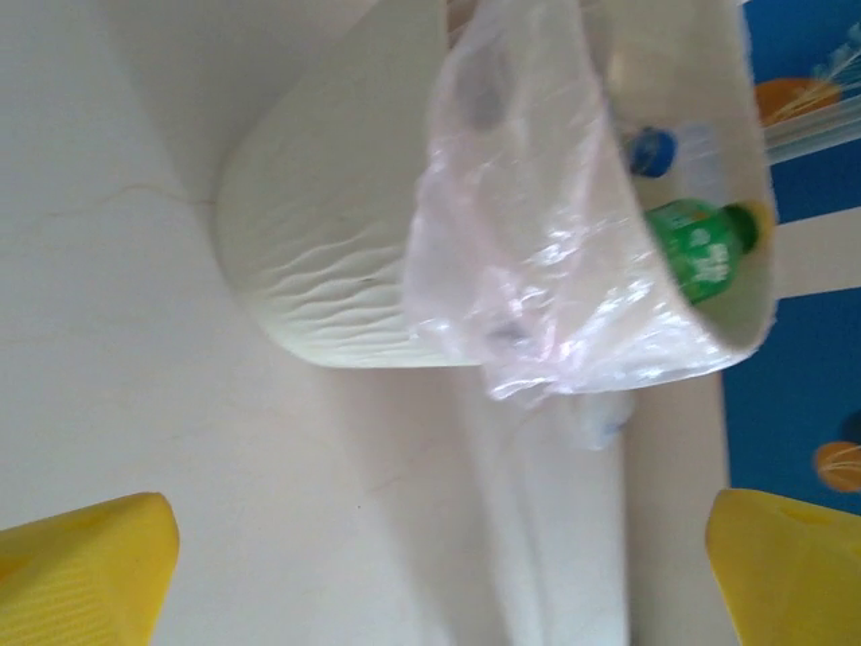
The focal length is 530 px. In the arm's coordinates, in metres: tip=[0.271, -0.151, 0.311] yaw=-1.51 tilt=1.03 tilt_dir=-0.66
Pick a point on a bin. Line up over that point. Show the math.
Bin: at (337, 229)
Going straight down, the gripper lands at: (44, 481)
Error right in the picture ≈ 0.080 m
Error up in the picture ≈ 0.127 m
Picture right, in the arm's axes = (cos(yaw), sin(yaw)) = (cos(-1.51), sin(-1.51)) = (0.061, -0.998)
Picture up, in the arm's axes = (-sin(yaw), cos(yaw)) = (0.998, 0.061)
Move = error right × picture right + error up × picture up = 0.080 × (0.061, -0.998) + 0.127 × (0.998, 0.061) = (0.132, -0.072) m
Goal = tip + move = (0.271, -0.151) + (0.132, -0.072) = (0.403, -0.223) m
Length of the move = √(0.132² + (-0.072)²) = 0.150 m
Lined up before moving (within 0.02 m)? 0.150 ≥ 0.02, so no
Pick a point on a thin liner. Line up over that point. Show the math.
Thin liner: at (538, 256)
Going straight down, the gripper lands at: (44, 481)
Error right in the picture ≈ 0.080 m
Error up in the picture ≈ 0.079 m
Picture right, in the arm's axes = (cos(yaw), sin(yaw)) = (cos(-1.51), sin(-1.51)) = (0.061, -0.998)
Picture up, in the arm's axes = (-sin(yaw), cos(yaw)) = (0.998, 0.061)
Move = error right × picture right + error up × picture up = 0.080 × (0.061, -0.998) + 0.079 × (0.998, 0.061) = (0.084, -0.075) m
Goal = tip + move = (0.271, -0.151) + (0.084, -0.075) = (0.355, -0.226) m
Length of the move = √(0.084² + (-0.075)²) = 0.113 m
Lined up before moving (within 0.02 m)? 0.113 ≥ 0.02, so no
